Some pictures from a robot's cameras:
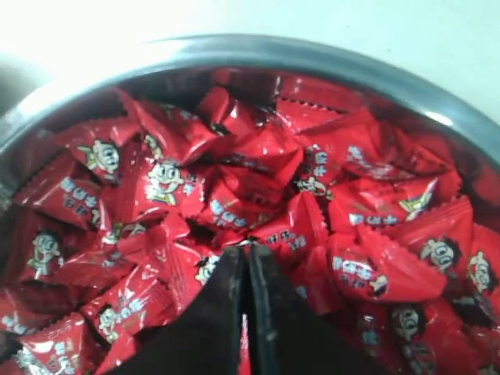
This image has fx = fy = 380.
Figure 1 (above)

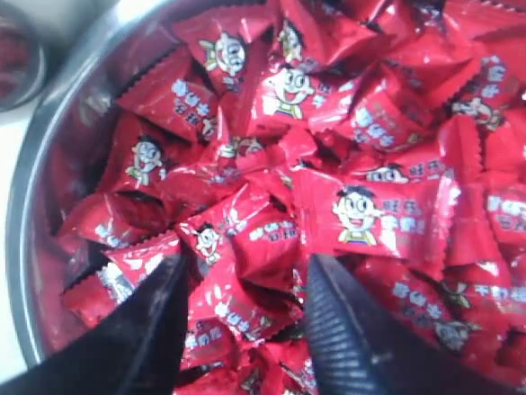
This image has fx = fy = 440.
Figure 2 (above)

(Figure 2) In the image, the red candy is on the left.
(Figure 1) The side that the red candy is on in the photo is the left.
